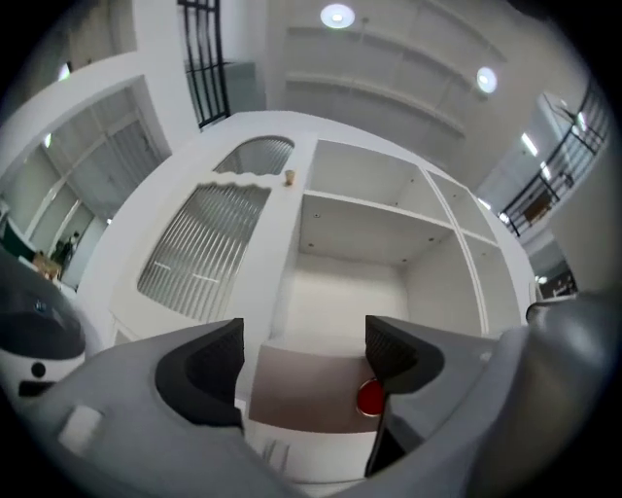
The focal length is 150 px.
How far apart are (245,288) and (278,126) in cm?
156.9

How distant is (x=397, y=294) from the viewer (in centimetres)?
44.2

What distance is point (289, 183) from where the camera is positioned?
0.275 metres

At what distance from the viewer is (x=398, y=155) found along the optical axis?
1079mm

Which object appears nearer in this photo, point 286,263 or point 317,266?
point 286,263

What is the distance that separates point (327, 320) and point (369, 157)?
57.3 centimetres

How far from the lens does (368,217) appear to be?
0.313 m

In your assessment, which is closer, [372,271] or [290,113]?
[372,271]

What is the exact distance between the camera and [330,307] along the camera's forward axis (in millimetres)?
412

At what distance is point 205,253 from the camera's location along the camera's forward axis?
0.196 m

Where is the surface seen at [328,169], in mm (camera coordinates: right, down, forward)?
(77, -309, 539)

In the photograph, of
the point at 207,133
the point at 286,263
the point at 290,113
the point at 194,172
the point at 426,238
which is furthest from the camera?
the point at 290,113

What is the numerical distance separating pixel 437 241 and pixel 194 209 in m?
0.592

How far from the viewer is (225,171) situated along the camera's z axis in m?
0.306

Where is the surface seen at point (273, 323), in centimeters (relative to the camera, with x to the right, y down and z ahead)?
(-4.3, 9.2, 16.5)

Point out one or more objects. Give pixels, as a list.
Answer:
- box (312, 389)

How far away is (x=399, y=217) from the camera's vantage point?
296 mm

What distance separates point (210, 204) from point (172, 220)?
84mm
